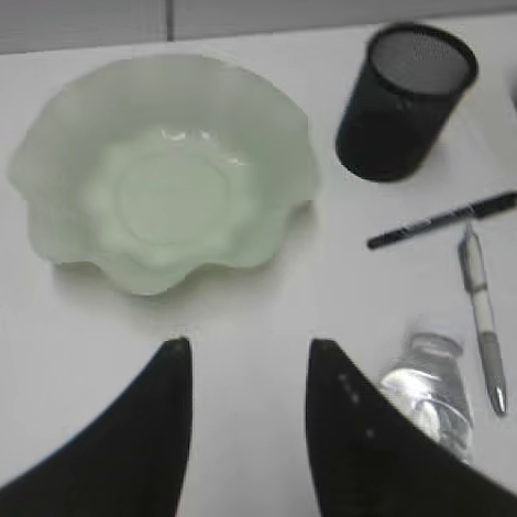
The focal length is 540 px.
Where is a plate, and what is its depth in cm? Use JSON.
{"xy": [162, 171], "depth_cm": 44.3}
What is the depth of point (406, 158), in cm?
43.1
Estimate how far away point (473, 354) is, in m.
0.373
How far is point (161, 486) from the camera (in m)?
0.084
